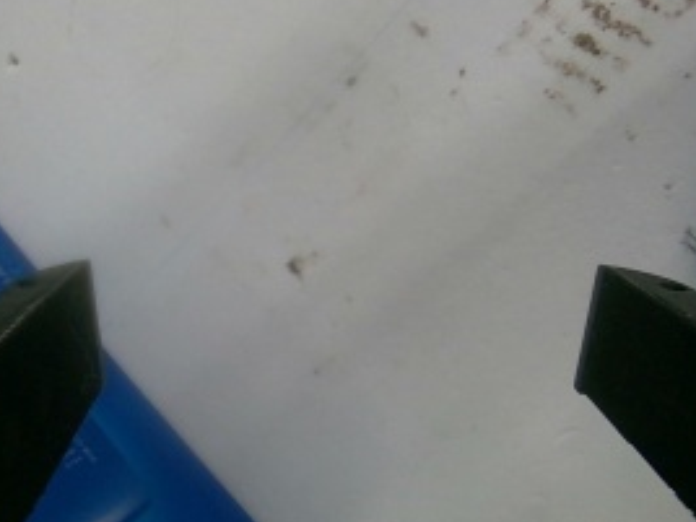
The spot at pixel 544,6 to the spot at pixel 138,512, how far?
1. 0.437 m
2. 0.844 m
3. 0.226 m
3.
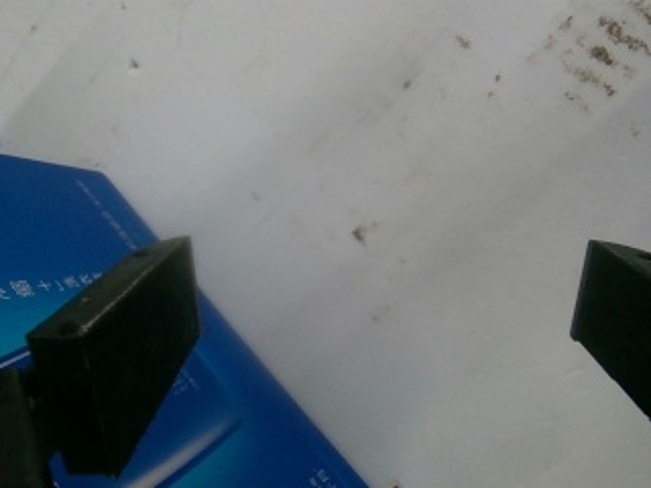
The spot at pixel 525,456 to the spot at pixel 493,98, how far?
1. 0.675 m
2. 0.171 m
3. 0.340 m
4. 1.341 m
2.
